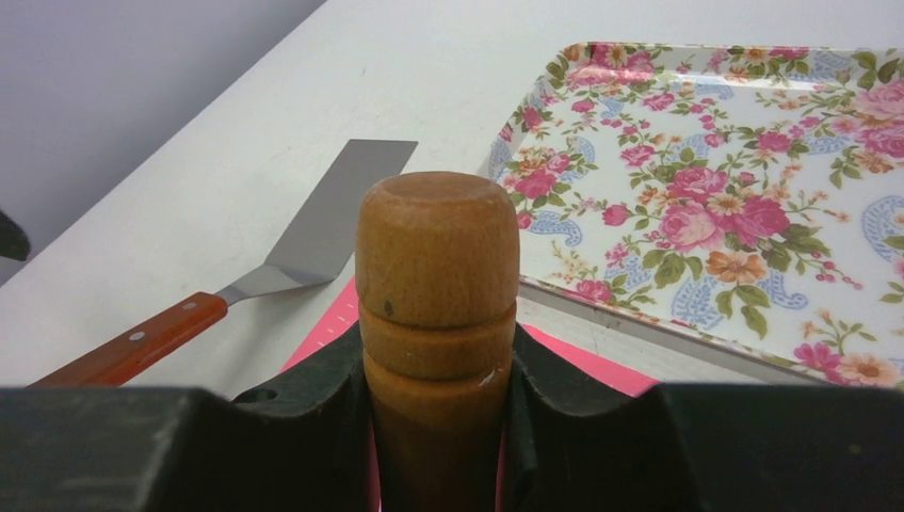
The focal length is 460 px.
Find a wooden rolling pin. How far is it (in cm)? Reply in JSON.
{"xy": [437, 226], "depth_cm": 7.2}
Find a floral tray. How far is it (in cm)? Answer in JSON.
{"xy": [695, 164], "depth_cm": 26.8}
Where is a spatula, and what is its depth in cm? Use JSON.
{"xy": [306, 261], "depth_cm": 32.9}
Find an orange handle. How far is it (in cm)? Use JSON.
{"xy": [140, 347], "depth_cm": 22.9}
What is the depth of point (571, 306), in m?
0.244
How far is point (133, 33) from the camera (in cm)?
50.5
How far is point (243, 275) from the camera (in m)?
0.341
